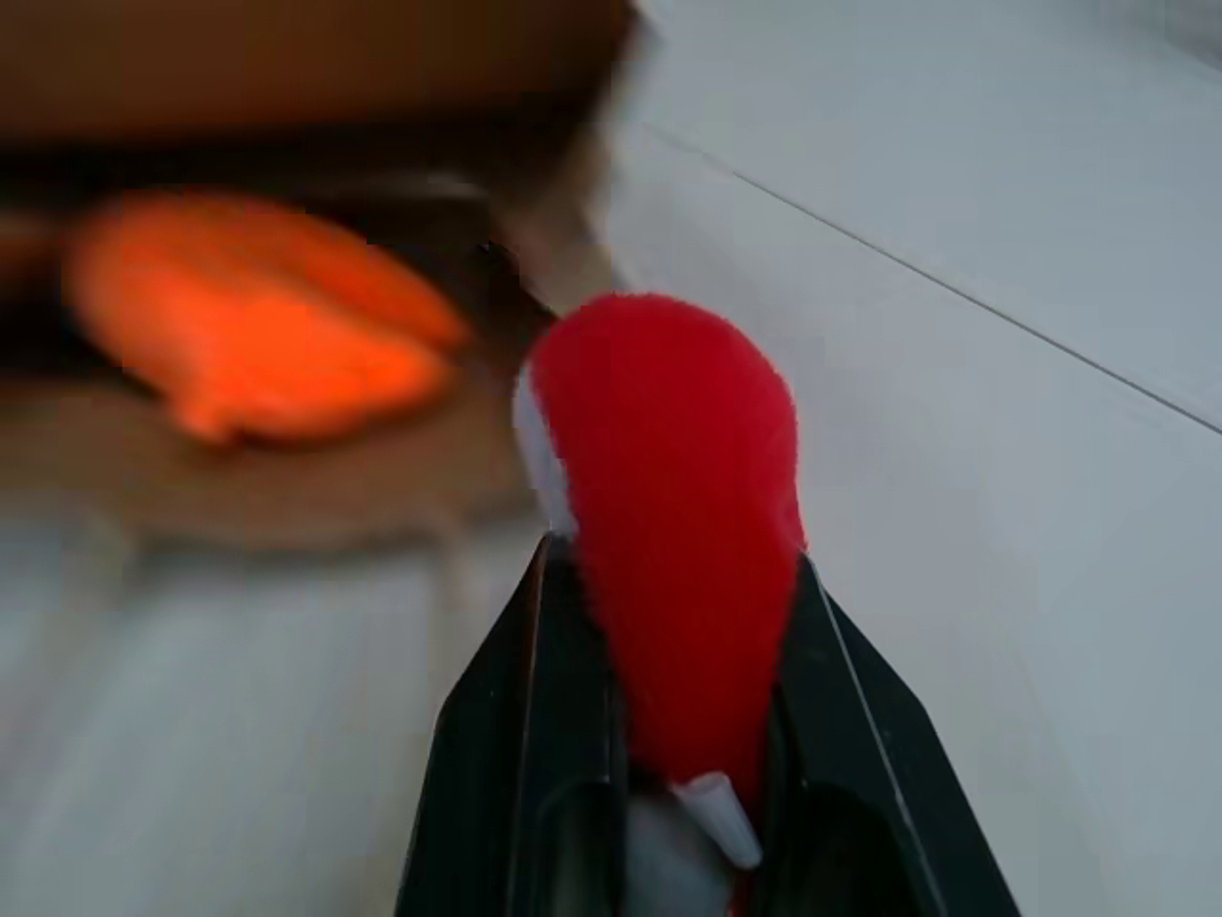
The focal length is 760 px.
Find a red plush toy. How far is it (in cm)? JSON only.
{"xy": [669, 535], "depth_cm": 6.5}
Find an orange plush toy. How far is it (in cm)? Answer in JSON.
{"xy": [268, 344], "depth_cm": 16.7}
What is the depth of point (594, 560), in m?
0.067
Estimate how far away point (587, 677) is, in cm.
6.1
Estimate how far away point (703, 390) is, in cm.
7.3
